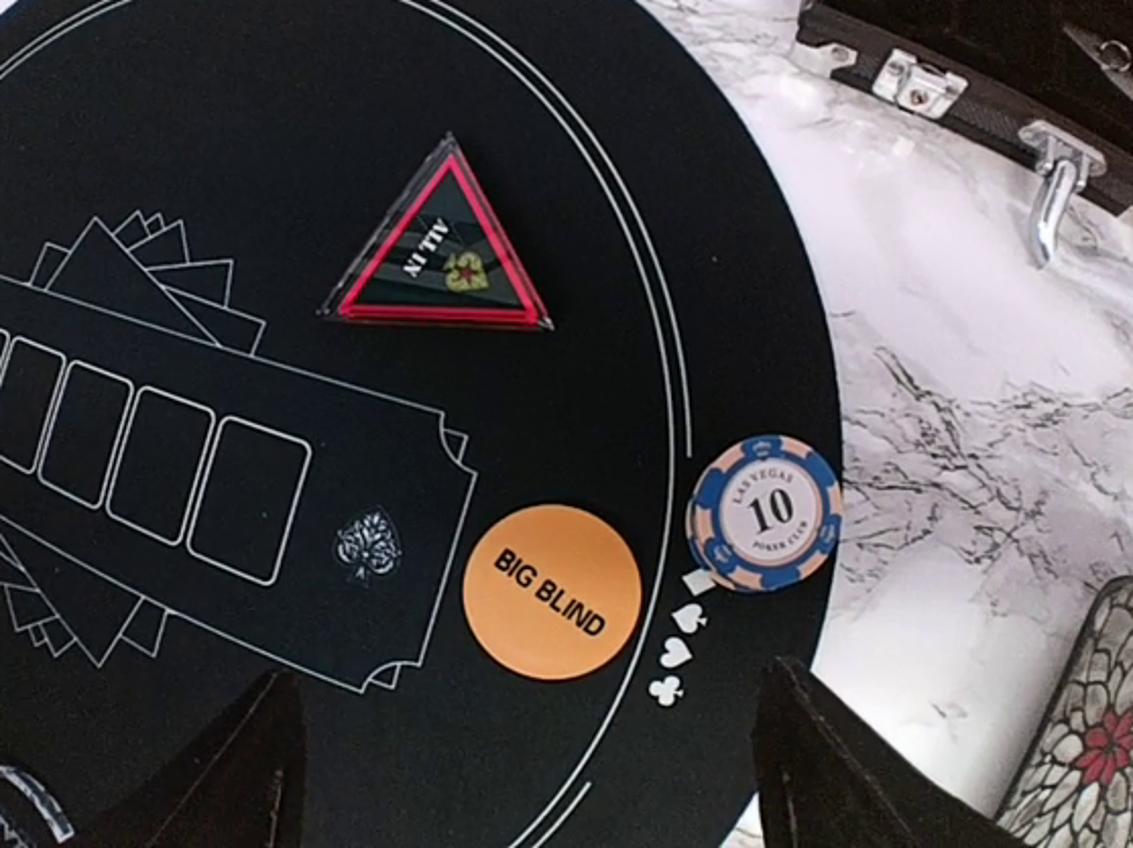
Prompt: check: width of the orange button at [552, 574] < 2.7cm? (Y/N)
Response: N

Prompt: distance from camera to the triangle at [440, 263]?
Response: approx. 20.6cm

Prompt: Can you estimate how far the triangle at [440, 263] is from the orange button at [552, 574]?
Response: approx. 9.5cm

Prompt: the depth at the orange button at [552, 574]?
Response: approx. 18.6cm

